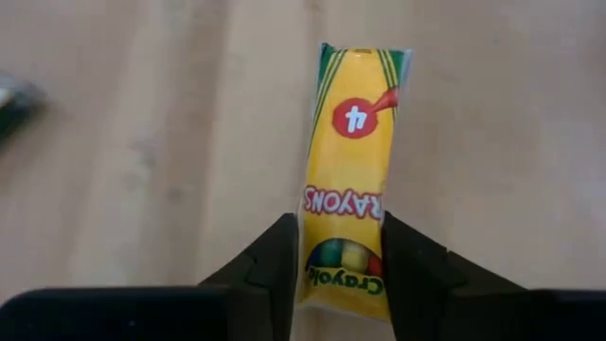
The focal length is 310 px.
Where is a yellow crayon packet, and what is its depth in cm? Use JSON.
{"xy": [363, 72], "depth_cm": 9.2}
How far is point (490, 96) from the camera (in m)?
0.122
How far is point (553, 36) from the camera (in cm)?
13.2
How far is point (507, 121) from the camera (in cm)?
11.8
